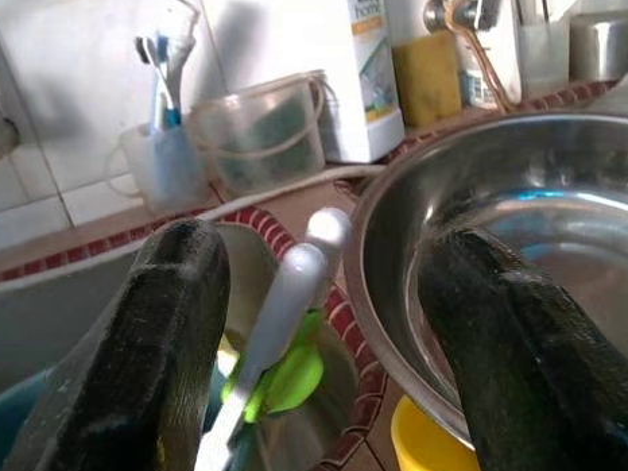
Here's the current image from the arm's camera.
Estimate depth: the utensils at <283, 305>.
about 10.6 centimeters
What's the distance to the spot at <578, 6> from the camera position?
about 63.1 centimeters
camera to the spot at <50, 131> distance pls
about 50.8 centimeters
Guess how far the spot at <351, 149> is from the lens.
about 52.4 centimeters
Depth estimate for the spot at <57, 234>, please.
about 53.0 centimeters
Which of the spot at <267, 180> and the spot at <255, 409> is at the greater distance from the camera?
the spot at <267, 180>
What's the distance from my viewpoint to the spot at <108, 238>?
about 49.6 centimeters
